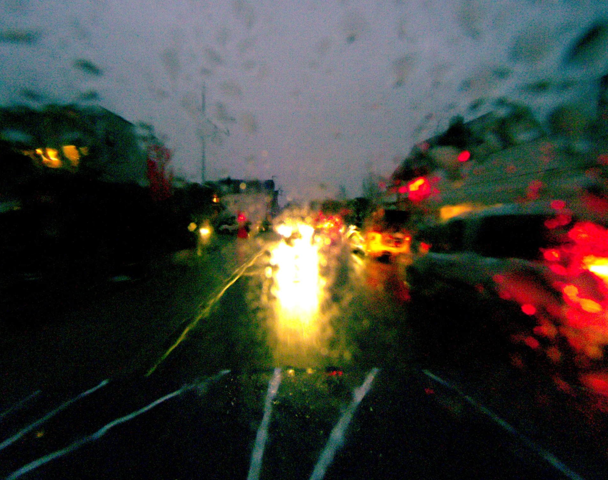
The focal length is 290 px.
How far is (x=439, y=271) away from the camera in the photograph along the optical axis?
485 centimetres

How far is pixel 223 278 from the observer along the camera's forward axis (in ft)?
27.5

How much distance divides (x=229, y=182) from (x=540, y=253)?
49751 mm

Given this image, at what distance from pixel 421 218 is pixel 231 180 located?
3599 cm

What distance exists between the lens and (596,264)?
274 centimetres

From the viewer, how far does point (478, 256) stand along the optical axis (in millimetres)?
4205

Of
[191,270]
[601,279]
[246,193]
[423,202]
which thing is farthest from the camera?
[246,193]

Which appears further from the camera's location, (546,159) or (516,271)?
(546,159)

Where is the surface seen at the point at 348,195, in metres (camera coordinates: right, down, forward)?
(6.40, -6.93, 44.76)

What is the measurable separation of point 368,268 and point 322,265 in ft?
5.40

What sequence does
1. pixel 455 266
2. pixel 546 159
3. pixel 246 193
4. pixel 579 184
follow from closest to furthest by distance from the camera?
pixel 455 266
pixel 579 184
pixel 546 159
pixel 246 193

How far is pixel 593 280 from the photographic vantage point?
2.75 metres

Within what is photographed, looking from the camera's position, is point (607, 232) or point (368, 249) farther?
point (368, 249)

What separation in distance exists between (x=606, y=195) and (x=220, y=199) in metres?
44.7

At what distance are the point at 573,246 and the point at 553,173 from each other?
11.2 meters

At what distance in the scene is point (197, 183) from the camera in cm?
2423

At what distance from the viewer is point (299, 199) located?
180ft

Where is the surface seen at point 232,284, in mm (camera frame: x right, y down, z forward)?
(-2042, 1215, 7908)

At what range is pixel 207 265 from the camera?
1053 centimetres

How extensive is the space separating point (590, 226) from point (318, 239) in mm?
23145

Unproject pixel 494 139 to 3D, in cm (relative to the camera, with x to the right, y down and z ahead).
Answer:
(1706, -919, 2750)

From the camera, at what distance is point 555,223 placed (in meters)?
3.20

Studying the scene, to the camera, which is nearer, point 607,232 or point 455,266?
point 607,232
